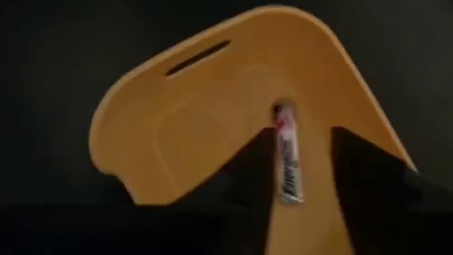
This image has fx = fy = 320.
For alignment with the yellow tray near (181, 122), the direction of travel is left.
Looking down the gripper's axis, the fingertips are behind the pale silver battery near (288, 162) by 5.1 centimeters.
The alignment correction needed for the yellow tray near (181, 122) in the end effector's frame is 5.8 centimeters left and 2.2 centimeters down.
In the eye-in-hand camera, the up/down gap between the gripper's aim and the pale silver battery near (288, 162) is 4.5 centimeters down.
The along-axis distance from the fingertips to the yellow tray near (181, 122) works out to 5.4 centimeters.
